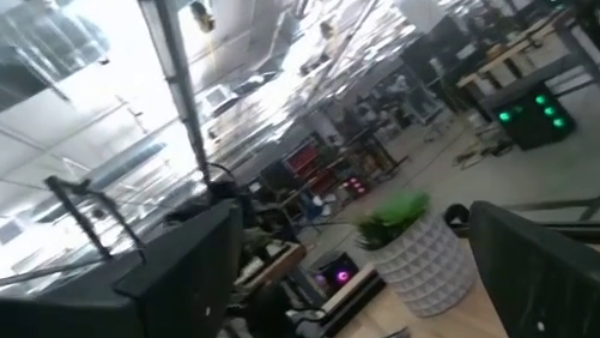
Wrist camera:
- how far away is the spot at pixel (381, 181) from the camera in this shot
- The camera is 4.10 m from the spot at pixel (381, 181).
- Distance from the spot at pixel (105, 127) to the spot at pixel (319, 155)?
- Estimated: 2.10 m.
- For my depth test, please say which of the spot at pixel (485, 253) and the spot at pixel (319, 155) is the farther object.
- The spot at pixel (319, 155) sits farther back.
